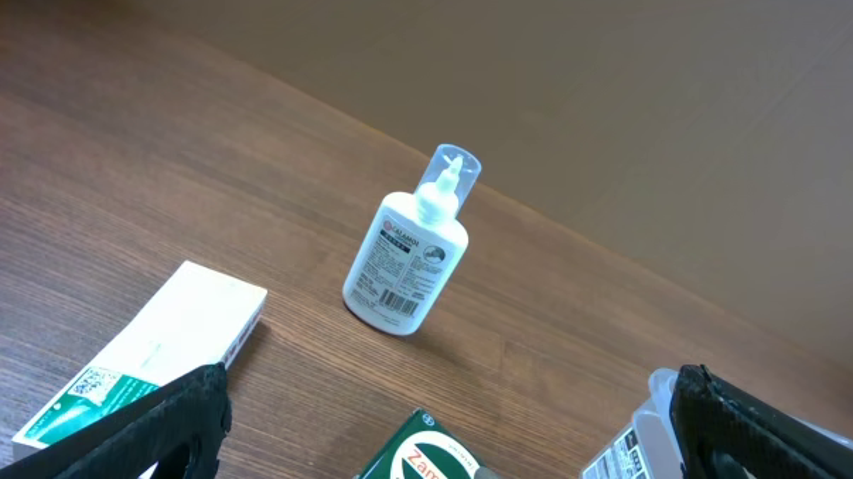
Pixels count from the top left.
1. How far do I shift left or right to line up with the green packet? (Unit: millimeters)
16 left
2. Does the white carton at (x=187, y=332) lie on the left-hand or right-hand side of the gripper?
left
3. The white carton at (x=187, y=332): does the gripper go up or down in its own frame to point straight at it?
down
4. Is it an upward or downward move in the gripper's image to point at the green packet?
down
